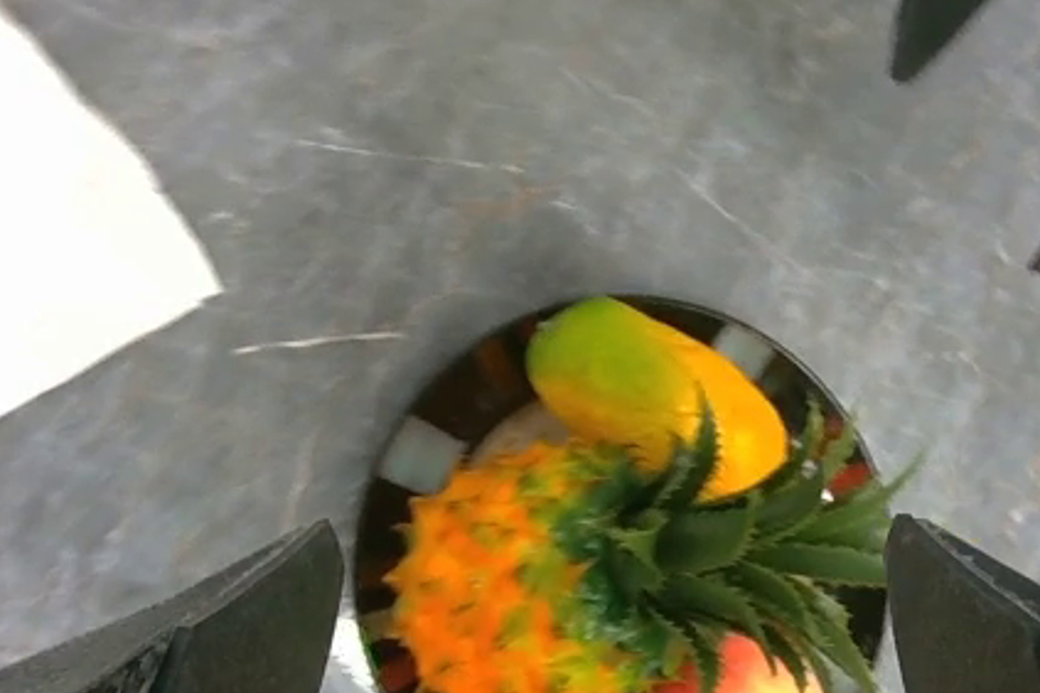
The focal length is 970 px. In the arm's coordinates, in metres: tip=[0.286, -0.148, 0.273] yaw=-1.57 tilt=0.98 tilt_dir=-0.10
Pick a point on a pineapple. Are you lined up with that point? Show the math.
Pineapple: pixel (566, 573)
Going straight down, the gripper lands at: (549, 529)
Gap right in the image ≈ 0.005 m
Gap up in the image ≈ -0.014 m
Image right, in the arm's axes = (cos(yaw), sin(yaw)) = (cos(-1.57), sin(-1.57)) = (0.001, -1.000)
Image up, in the arm's axes = (-sin(yaw), cos(yaw)) = (1.000, 0.001)
Move = gap right * image right + gap up * image up = 0.005 * (0.001, -1.000) + (-0.014) * (1.000, 0.001) = (-0.014, -0.005) m
Target = tip + move = (0.286, -0.148) + (-0.014, -0.005) = (0.272, -0.153) m
Distance to move = sqrt((-0.014)^2 + (-0.005)^2) = 0.015 m
Lined up (within 0.02 m)? 0.015 < 0.02, so yes
